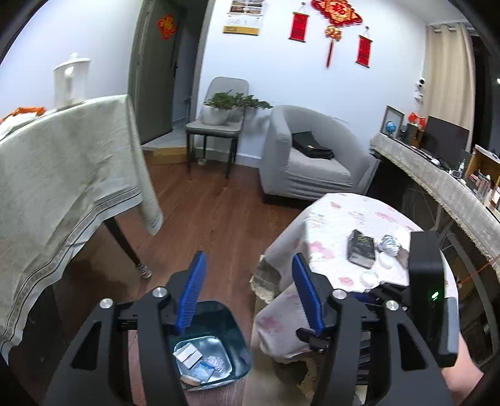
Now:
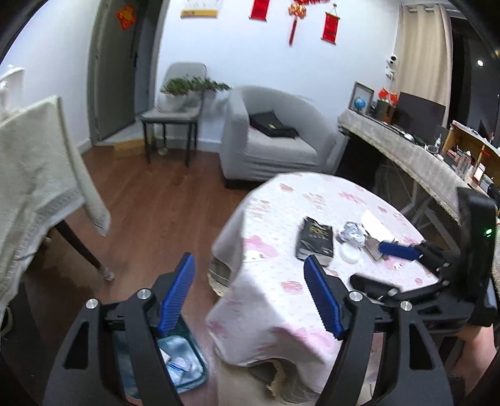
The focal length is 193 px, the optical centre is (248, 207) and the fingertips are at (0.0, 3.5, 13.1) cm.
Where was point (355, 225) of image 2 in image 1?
[391, 238]
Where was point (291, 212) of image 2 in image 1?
[341, 225]
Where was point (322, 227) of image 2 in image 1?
[366, 238]
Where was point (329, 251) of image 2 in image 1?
[373, 256]
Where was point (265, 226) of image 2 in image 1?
[323, 234]
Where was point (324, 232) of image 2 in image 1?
[368, 242]
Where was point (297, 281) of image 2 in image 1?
[349, 277]
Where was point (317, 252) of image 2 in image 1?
[365, 256]
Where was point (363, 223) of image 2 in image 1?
[397, 237]
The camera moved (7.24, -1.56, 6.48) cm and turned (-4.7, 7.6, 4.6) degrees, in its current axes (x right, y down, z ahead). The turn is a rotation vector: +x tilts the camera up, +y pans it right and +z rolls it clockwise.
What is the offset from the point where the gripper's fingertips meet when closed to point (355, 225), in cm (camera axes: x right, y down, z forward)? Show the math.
Match in image 1: (391, 238)
Lens distortion: too large to triangulate
Depth by eye ~ 27.9 cm
Right of the camera ~ 17.6 cm
Down from the camera ~ 3.1 cm
Offset = (right, down, depth) - fingertips = (17.6, 3.1, 27.9) - (0.0, 3.5, 13.1) = (17.6, -0.4, 14.8) cm
Between the fingers? no
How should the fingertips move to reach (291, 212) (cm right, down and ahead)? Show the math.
Match in image 1: (341, 225)
Lens distortion: too large to triangulate
Depth by eye ~ 34.3 cm
Right of the camera ~ 7.8 cm
Down from the camera ~ 0.9 cm
Offset = (right, down, depth) - fingertips = (7.8, 0.9, 34.3) - (0.0, 3.5, 13.1) = (7.8, -2.6, 21.2) cm
Between the fingers? no
